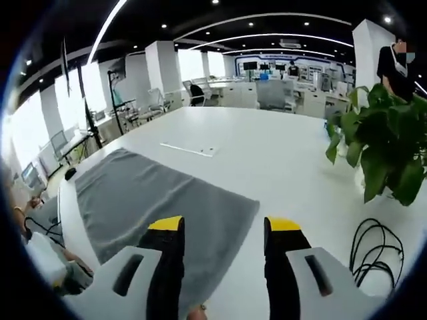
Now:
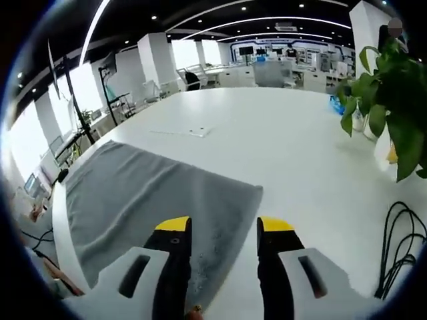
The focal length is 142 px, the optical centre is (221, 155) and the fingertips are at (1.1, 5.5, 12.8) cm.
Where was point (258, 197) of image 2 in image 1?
[256, 209]
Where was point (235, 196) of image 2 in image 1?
[238, 208]
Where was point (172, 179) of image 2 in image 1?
[189, 191]
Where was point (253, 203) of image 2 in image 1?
[250, 215]
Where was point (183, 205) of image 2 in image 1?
[197, 214]
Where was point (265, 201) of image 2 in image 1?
[261, 213]
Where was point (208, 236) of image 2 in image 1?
[215, 241]
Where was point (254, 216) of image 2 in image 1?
[251, 225]
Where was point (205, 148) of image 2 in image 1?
[214, 167]
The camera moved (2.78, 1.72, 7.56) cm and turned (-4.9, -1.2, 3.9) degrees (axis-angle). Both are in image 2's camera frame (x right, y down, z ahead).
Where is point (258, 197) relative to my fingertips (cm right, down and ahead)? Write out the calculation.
Same point in image 1: (256, 209)
Lens distortion: small
Without the rotation = (256, 209) rotated by (4.9, 1.2, -3.9) degrees = (261, 193)
Parallax in y = 193 − 197 = -4 px, too small to triangulate
Depth by eye ≈ 19.8 cm
Right of the camera ≈ 5.6 cm
Down from the camera ≈ 6.2 cm
Offset = (right, down, depth) − fingertips = (5.6, 6.2, 19.8) − (1.1, 5.5, 12.8) = (4.5, 0.7, 7.0) cm
Between the fingers? no
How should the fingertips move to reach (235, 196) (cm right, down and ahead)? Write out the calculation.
Same point in image 1: (238, 208)
Lens distortion: small
Without the rotation = (238, 208) rotated by (4.9, 1.2, -3.9) degrees = (244, 193)
Parallax in x = 244 − 235 = 9 px, too small to triangulate
Depth by eye ≈ 20.7 cm
Right of the camera ≈ 2.2 cm
Down from the camera ≈ 6.2 cm
Offset = (right, down, depth) − fingertips = (2.2, 6.2, 20.7) − (1.1, 5.5, 12.8) = (1.1, 0.7, 7.9) cm
Between the fingers? no
